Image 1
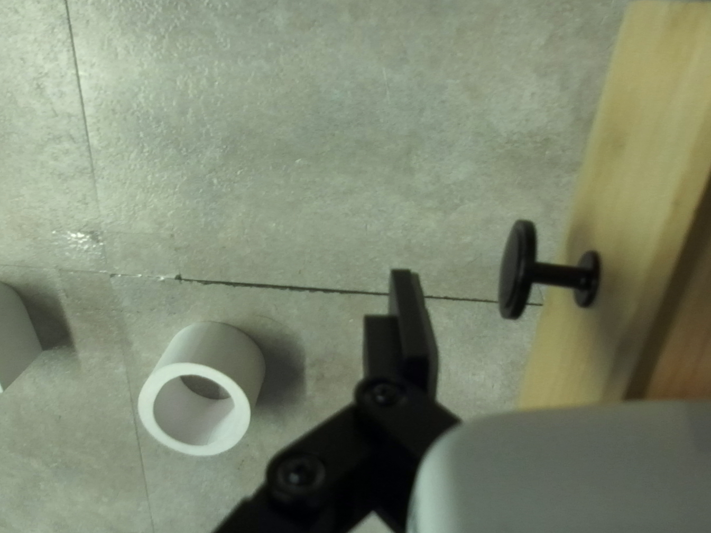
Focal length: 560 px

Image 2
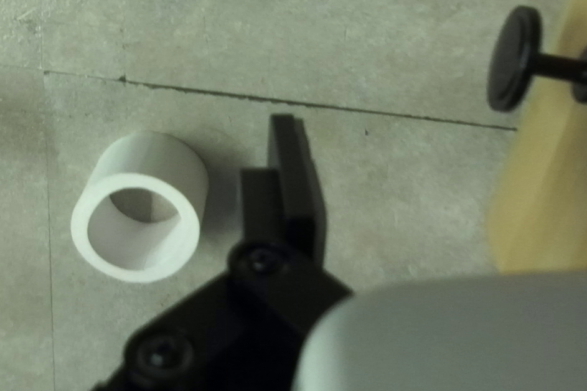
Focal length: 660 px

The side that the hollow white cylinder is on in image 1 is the left.
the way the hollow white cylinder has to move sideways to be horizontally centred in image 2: right.
